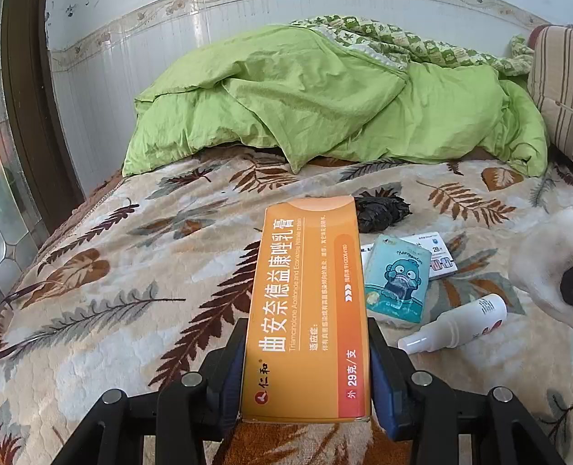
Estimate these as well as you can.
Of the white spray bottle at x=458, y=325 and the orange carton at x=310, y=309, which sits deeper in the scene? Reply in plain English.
Between the white spray bottle at x=458, y=325 and the orange carton at x=310, y=309, the object deeper in the scene is the white spray bottle.
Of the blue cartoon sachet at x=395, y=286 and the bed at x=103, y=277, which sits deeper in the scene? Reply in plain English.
Between the blue cartoon sachet at x=395, y=286 and the bed at x=103, y=277, the object deeper in the scene is the bed.
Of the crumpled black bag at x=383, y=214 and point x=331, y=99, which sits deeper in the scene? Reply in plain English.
Between the crumpled black bag at x=383, y=214 and point x=331, y=99, the object deeper in the scene is point x=331, y=99.
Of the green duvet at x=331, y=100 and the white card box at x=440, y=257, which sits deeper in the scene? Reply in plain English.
Between the green duvet at x=331, y=100 and the white card box at x=440, y=257, the object deeper in the scene is the green duvet.
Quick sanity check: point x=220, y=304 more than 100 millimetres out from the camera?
yes
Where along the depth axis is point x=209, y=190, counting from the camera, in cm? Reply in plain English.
Point x=209, y=190 is at a depth of 47.8 centimetres.
